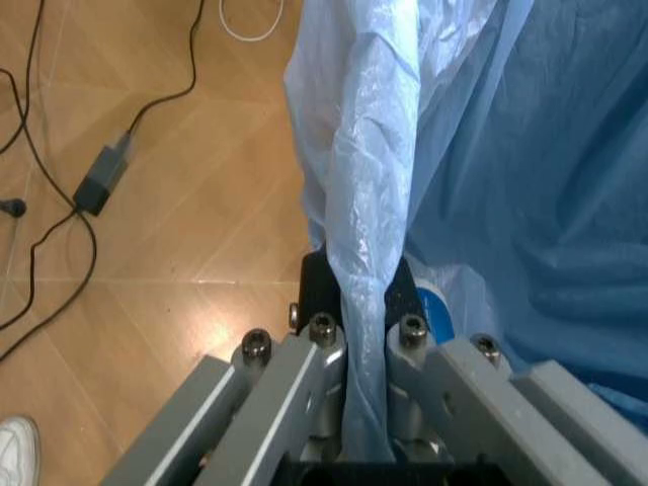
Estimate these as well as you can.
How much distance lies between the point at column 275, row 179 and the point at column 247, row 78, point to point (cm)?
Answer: 25.4 centimeters
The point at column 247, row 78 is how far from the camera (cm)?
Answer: 95.2 centimeters
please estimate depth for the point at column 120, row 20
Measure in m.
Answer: 0.924 meters
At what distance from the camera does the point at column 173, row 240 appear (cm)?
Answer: 80.4 centimeters
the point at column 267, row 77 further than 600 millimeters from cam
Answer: yes
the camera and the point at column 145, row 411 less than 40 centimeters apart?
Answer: no
